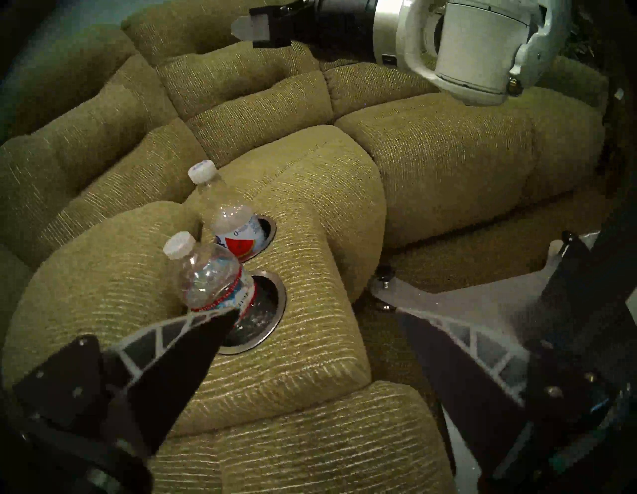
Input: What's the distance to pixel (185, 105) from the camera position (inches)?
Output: approx. 30 in
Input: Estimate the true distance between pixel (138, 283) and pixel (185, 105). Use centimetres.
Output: approx. 77 cm
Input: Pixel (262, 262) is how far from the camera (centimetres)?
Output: approx. 32 cm
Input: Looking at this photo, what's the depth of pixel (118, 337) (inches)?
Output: approx. 8 in
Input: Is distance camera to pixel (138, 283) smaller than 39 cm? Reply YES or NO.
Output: YES
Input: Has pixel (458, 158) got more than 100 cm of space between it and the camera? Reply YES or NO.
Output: NO
